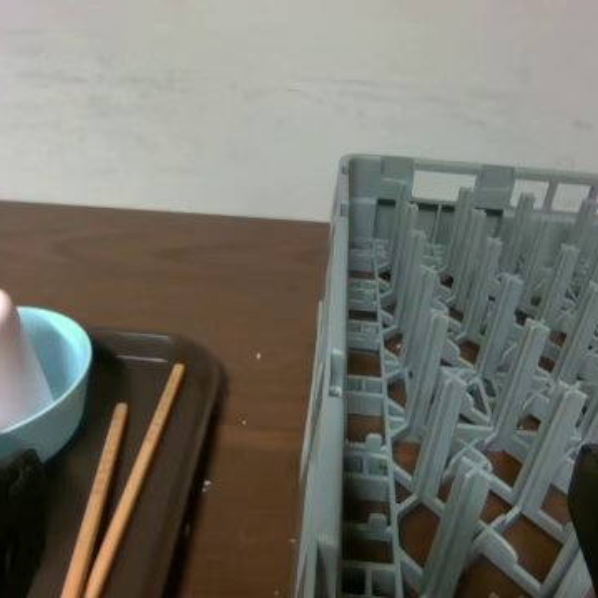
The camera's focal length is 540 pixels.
<question>Moving forward 510 millimetres along where it's aimed, does the hand stay short of the bowl at [58, 338]?</question>
<answer>No</answer>
<question>How much lateral travel brings the tool tip in line with the bowl at [58, 338]?</question>
<answer>Left by 148 millimetres</answer>
